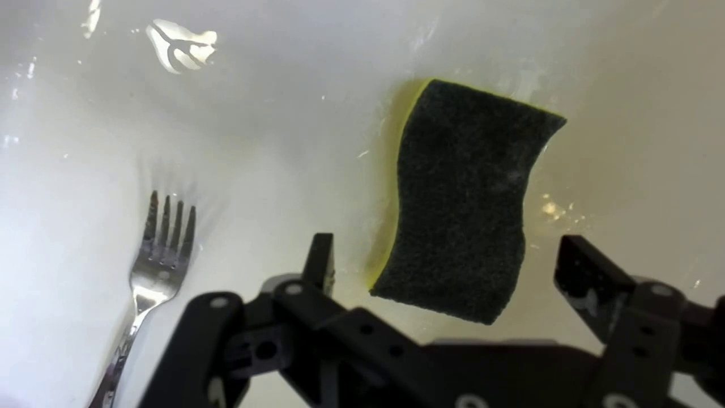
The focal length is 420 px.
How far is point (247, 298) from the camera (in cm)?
23.8
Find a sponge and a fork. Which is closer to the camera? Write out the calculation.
Sponge: pixel (477, 135), depth: about 20.6 cm
Fork: pixel (160, 268), depth: about 22.7 cm
Compare the depths: 20.6 < 22.7
Closer to the camera: sponge
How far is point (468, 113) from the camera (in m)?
0.204
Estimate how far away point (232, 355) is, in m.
0.099
